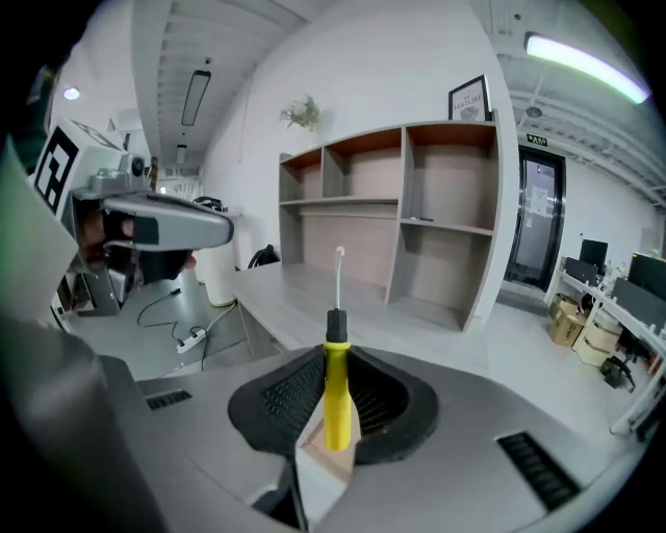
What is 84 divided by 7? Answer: 12
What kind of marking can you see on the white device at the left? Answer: It has a black-and-white square marker pattern, like a blocky printed code.
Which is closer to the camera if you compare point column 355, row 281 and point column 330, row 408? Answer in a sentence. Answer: Point column 330, row 408 is the nearer one.
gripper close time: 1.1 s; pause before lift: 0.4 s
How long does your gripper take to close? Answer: 1.1 s
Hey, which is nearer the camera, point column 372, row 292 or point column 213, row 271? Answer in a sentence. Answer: Point column 372, row 292 is in front.
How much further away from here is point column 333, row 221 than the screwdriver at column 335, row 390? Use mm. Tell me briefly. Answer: Estimated 650 mm.
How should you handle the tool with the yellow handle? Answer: Grip it firmly by the handle and keep its metal shaft from hitting anything.
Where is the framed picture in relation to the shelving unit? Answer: The framed picture is standing on top of the shelving unit.
